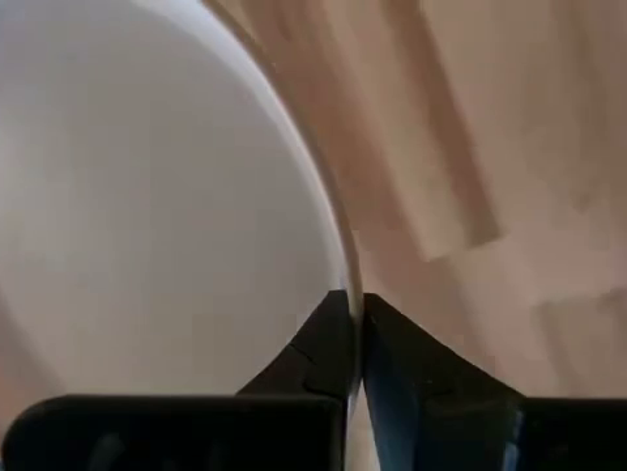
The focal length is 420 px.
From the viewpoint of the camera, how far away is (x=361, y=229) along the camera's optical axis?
0.254m

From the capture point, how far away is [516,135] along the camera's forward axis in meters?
0.203

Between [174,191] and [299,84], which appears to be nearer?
[174,191]

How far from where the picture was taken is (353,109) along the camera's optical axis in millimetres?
232

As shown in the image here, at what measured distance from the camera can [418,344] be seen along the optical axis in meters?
0.075

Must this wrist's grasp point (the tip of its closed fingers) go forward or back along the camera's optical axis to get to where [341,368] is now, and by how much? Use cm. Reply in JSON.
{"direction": "back", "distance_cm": 4.2}

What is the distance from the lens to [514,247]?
0.720 ft

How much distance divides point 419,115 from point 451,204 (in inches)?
1.96

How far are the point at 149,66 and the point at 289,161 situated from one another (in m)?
0.050

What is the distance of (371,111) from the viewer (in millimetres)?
229

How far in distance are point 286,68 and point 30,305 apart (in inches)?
6.79

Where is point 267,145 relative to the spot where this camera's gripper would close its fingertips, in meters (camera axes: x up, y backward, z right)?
(0.044, -0.005, -0.024)

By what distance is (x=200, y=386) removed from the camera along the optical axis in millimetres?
144

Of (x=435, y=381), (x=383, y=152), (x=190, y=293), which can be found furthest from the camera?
(x=383, y=152)

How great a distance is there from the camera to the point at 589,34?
17.9cm

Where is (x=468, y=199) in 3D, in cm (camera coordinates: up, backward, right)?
(1.9, -22.2, 8.2)

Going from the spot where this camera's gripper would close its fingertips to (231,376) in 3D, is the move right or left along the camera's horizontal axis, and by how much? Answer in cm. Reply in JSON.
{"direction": "left", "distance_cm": 3.9}

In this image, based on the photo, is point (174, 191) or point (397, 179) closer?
point (174, 191)

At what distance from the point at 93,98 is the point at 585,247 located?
0.725ft

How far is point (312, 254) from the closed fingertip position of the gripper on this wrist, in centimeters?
2.1

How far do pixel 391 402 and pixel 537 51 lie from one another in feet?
0.600

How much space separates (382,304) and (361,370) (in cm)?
1.6

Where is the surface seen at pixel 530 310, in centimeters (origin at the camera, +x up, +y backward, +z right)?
(-4.1, -22.6, 11.8)

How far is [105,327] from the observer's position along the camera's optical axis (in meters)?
0.155

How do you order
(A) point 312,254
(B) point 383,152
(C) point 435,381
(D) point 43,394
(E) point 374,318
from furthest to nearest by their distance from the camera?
(B) point 383,152 → (D) point 43,394 → (A) point 312,254 → (E) point 374,318 → (C) point 435,381

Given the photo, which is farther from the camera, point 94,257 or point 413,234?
point 413,234

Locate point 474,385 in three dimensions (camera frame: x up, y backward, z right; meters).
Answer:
(-0.022, -0.061, 0.024)
